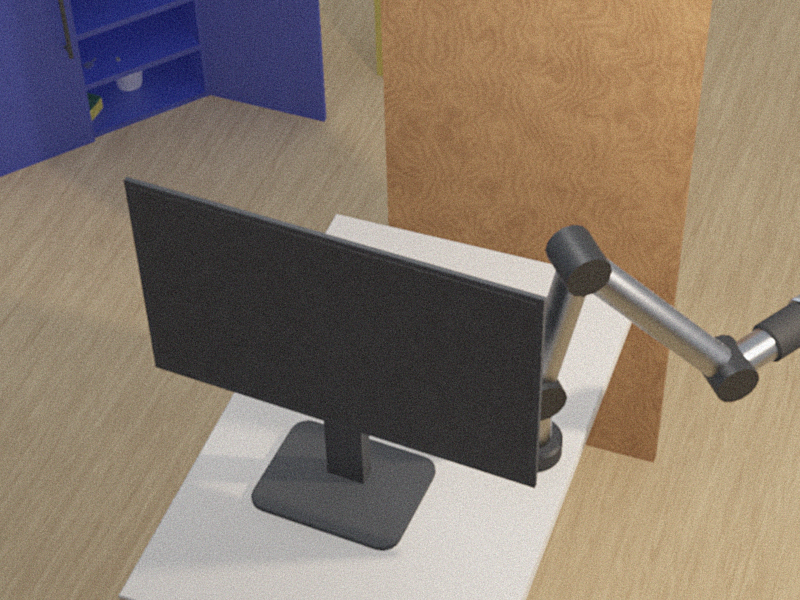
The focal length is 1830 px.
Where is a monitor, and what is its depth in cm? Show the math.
Position in the image: (342, 357)
Edge pixels: (150, 334), (538, 445)
Apparent span = sqrt((538 - 150)**2 + (445 - 334)**2) = 404 px
Actual span ~ 55.3 cm
Depth = focal length * actual span / apparent span = 1830 * 55.3 / 404 = 250.5 cm
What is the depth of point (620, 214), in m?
3.038
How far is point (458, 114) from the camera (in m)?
3.012
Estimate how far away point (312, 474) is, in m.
2.520
